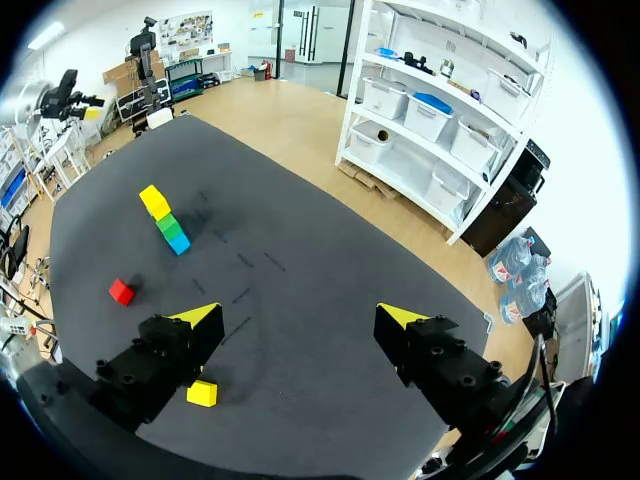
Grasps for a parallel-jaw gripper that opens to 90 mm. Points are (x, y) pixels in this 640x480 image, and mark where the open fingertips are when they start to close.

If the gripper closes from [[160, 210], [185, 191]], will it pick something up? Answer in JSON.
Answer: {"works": false, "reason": "finger_hits_object"}

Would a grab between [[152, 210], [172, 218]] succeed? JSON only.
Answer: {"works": false, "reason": "too_narrow"}

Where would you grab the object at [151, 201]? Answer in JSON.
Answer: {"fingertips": [[149, 224], [174, 204]]}

